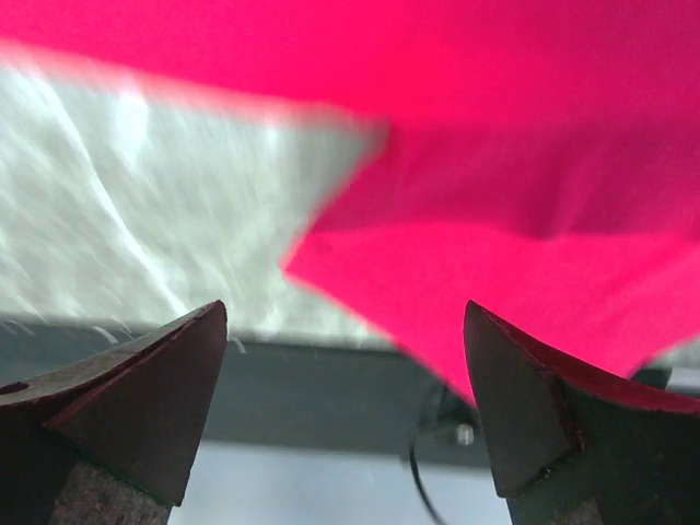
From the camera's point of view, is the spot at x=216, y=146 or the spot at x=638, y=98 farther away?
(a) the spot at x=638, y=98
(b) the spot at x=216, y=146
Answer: (b)
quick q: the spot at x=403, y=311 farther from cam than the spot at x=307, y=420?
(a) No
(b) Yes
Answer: (a)
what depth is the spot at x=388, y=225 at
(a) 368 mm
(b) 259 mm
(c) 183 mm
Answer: (c)
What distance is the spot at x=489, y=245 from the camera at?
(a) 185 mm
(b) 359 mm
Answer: (a)
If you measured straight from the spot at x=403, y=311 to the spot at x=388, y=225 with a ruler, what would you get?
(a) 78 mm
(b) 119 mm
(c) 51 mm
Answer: (c)
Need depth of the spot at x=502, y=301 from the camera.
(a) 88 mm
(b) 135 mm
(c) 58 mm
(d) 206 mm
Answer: (d)
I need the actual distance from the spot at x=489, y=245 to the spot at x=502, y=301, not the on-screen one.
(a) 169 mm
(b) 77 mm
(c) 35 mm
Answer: (c)
